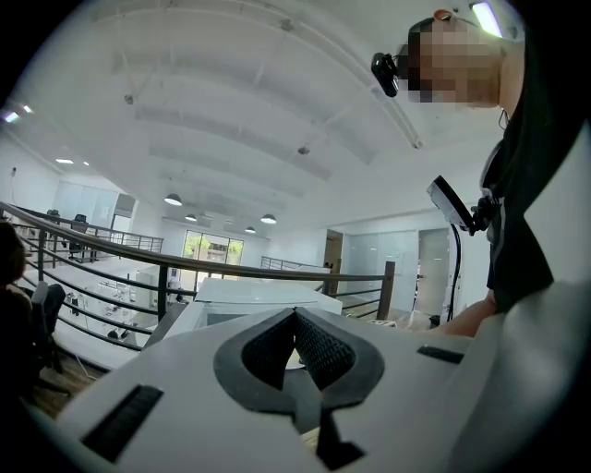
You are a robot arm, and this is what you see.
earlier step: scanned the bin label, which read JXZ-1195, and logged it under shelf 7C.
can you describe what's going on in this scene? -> it's a bright, white-walled indoor space with a high ceiling, seen from an upper level with a railing. a person in dark clothes with a blurred-out face stands on the right with a device strapped to their head, and someone else is partly visible at the left edge. there are desks and chairs in the background.
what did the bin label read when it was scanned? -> the bin label read JXZ-1195.
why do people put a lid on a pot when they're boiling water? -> a lid traps the heat and steam, so the water boils faster.
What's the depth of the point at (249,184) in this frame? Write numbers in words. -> Sixteen feet.
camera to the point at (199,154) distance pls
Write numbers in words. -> Eleven feet.
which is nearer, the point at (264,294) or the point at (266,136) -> The point at (264,294).
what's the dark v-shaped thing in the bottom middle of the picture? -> it's the gripper's pair of textured black fingers, angled together to a point.
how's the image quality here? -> fisheye view with dark corners, a bit soft
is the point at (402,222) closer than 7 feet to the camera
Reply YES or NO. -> NO.
